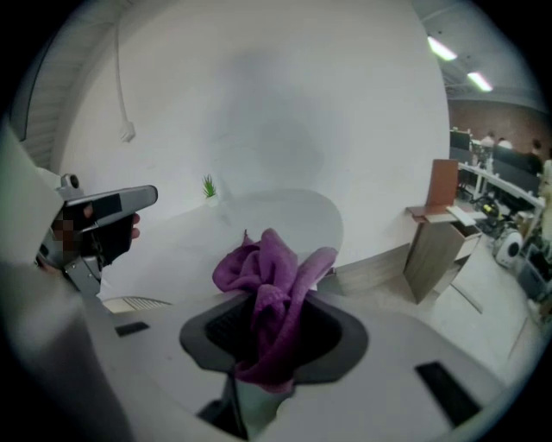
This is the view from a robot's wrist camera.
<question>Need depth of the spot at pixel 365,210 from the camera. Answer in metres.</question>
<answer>approx. 0.642 m</answer>
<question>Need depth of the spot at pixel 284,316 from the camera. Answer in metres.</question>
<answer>approx. 0.081 m</answer>
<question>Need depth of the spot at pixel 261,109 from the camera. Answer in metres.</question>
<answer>approx. 0.418 m</answer>
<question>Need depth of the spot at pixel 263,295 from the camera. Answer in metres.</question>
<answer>approx. 0.083 m</answer>
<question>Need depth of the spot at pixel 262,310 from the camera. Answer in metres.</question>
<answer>approx. 0.082 m</answer>
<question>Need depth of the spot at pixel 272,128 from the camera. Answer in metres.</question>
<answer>approx. 0.457 m</answer>
